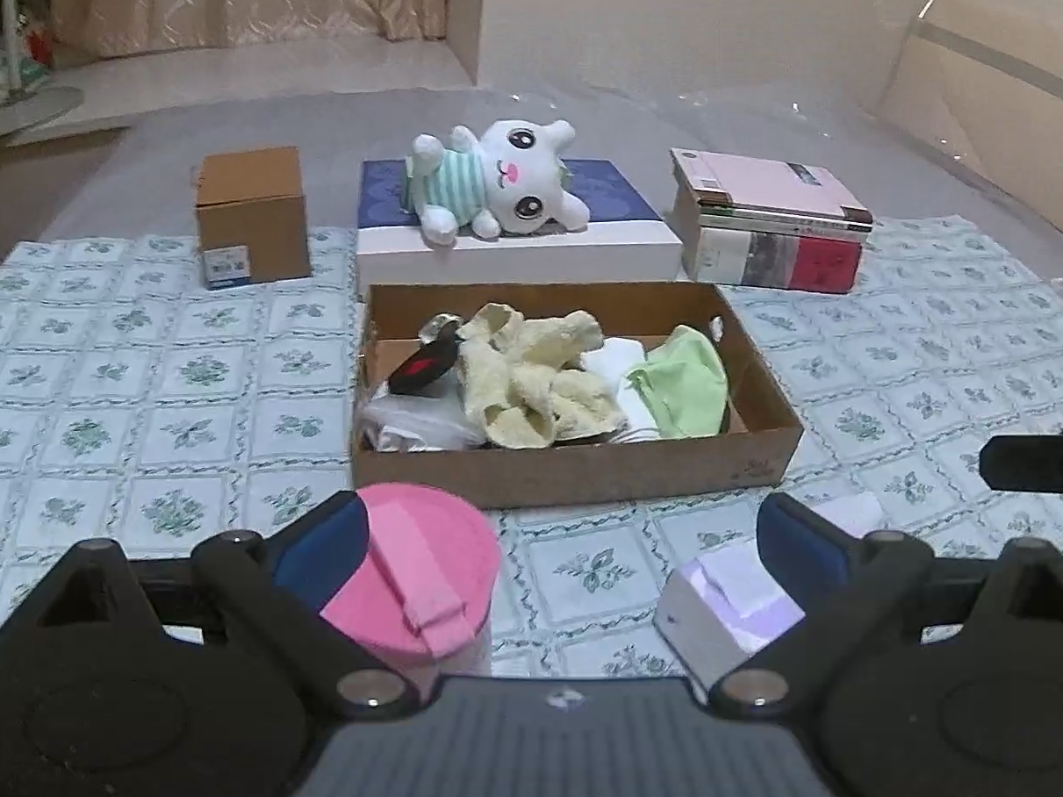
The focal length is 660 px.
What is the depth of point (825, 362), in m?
0.659
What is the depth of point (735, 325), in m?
0.599
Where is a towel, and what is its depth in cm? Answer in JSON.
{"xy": [617, 357], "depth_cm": 53.4}
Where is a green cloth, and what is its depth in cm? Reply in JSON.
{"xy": [680, 381], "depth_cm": 54.1}
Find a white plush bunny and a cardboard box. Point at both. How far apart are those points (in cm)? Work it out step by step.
White plush bunny: pixel (495, 183), depth ≈ 65.5 cm
Cardboard box: pixel (252, 222), depth ≈ 63.1 cm
Gap in the image plane ≈ 26.2 cm
Depth gap = 65.5 - 63.1 = 2.4 cm
Distance = sqrt(gap in the image plane^2 + depth gap^2) = sqrt(26.2^2 + 2.4^2) = 26.3 cm
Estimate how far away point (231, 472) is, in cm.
45.4
